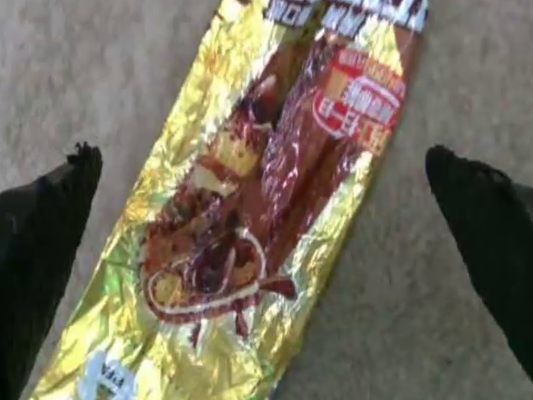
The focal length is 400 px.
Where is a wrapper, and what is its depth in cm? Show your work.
Position in the image: (187, 327)
Edge pixels: (154, 146), (344, 235)
Apparent size = √((344 - 154)² + (235 - 146)²) = 210 px
True size ≈ 7.0 cm
Distance = focal length × true size / apparent size = 400 × 7.0 / 210 = 13.3 cm
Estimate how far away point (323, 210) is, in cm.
12.6
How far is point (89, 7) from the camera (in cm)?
18.2
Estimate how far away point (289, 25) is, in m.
0.131
